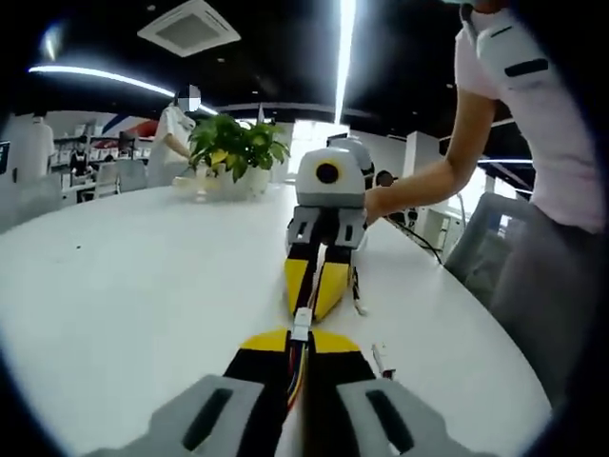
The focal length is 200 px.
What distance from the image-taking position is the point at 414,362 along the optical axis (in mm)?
110

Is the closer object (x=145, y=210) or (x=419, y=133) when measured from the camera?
(x=145, y=210)

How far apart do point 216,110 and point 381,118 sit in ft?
14.55

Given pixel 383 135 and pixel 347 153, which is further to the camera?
pixel 383 135

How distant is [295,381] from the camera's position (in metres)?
0.09

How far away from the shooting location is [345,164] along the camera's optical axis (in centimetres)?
19.4

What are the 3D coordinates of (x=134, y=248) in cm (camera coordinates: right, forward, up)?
(-24.8, 21.8, -1.7)

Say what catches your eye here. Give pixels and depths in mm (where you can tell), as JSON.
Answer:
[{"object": "white JST connector", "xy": [302, 326], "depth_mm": 125}, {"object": "white table", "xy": [124, 277]}]

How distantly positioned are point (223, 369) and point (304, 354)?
5.1 cm

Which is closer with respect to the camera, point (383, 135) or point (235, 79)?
point (235, 79)

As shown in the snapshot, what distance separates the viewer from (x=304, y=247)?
185mm

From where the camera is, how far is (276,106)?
443.3 cm

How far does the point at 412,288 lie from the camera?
218mm

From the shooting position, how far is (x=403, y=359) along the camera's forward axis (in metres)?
0.11

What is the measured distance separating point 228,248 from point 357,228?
0.581 ft

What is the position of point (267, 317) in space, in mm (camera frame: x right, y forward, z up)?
(-29, 151, -65)

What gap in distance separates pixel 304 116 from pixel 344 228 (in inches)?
224.73

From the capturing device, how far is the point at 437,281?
0.24 metres
